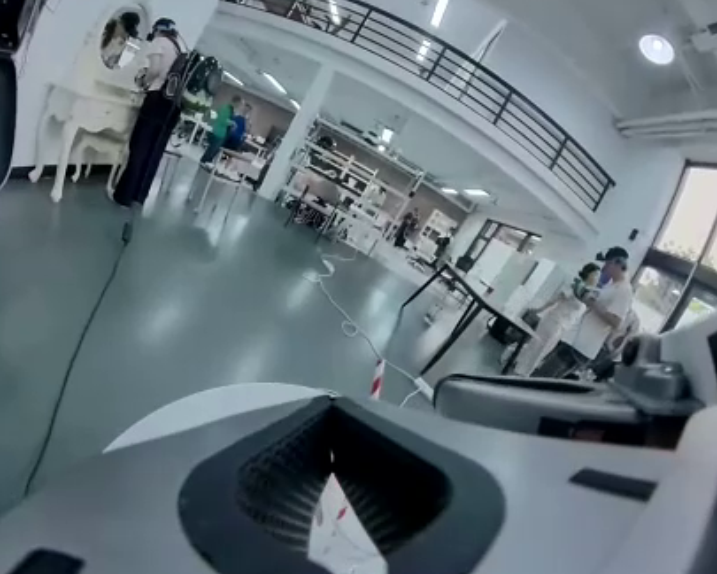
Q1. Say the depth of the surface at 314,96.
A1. 11.5 feet

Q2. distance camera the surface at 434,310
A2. 11.2 feet

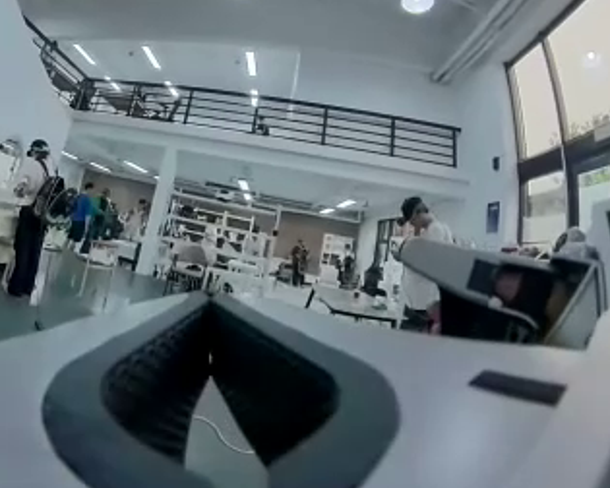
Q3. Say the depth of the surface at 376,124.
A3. 17.5 feet

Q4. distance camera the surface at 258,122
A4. 16.6 feet

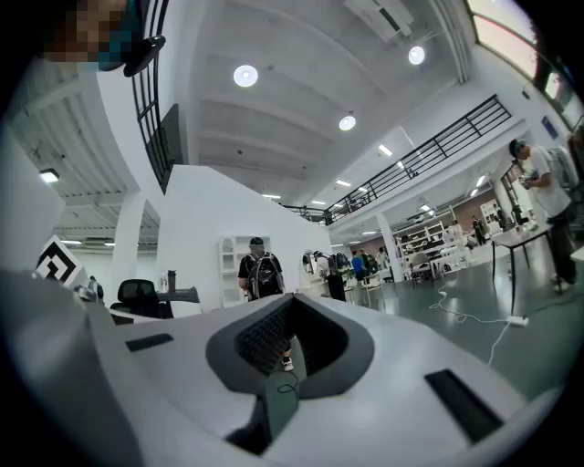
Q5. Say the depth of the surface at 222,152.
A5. 16.9 feet

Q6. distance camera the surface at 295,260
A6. 10.3 feet

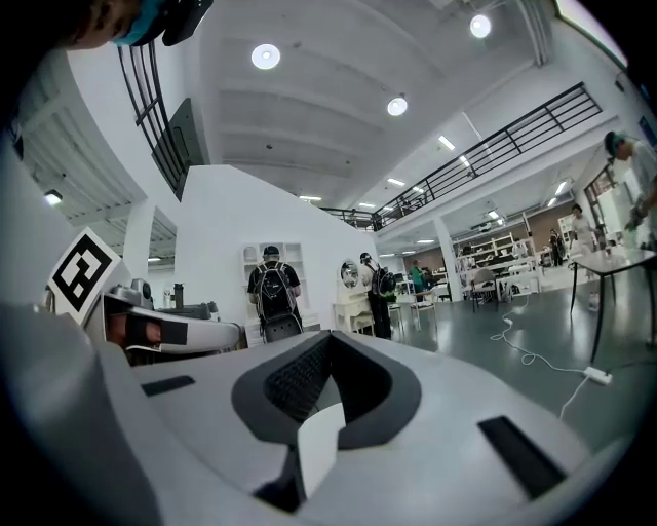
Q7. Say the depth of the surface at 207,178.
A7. 7.6 feet

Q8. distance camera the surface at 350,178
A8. 23.4 feet

